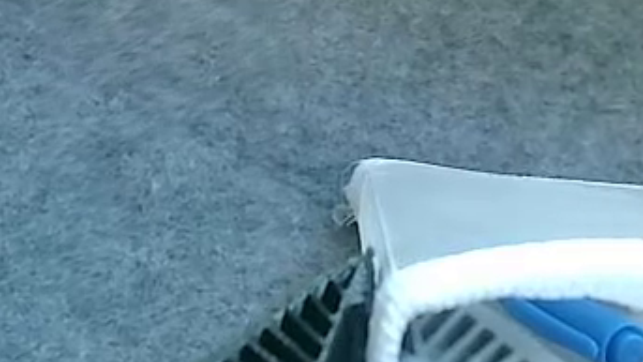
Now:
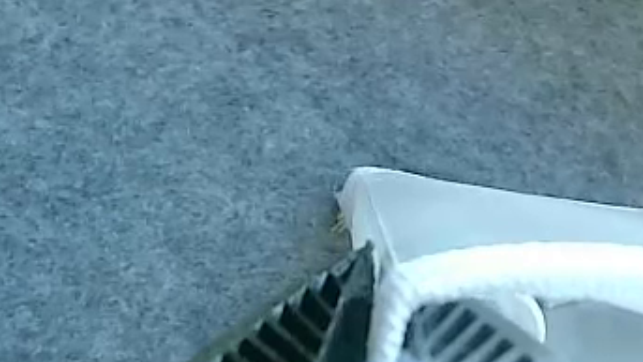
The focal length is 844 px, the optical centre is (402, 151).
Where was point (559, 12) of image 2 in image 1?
out of view
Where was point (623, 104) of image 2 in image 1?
[501, 49]
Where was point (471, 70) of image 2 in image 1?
[344, 57]
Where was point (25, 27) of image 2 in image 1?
out of view
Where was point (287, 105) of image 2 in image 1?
[167, 141]
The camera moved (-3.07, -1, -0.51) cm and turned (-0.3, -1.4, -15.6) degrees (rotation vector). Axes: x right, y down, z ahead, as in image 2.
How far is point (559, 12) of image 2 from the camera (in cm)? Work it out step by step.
Same point in image 1: out of view, so can't triangulate
Estimated depth: about 35.0 cm
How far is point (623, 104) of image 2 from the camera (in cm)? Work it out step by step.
Same point in image 1: (501, 49)
Lens distortion: small
With the camera's turn undone = (501, 49) rotated by (0.3, 1.4, 15.6) degrees = (546, 78)
Disparity in x = 546 - 623 = -77 px
Pixels from centre = 546 - 402 = 144 px
Depth = (focal length * move right - pixels from centre * move ahead) / disparity = (844 * (-3.07) - 144 * (-0.51)) / (-77) = (-2591.08 - (-73.44)) / (-77) = -2517.64 / (-77) = 32.7 cm
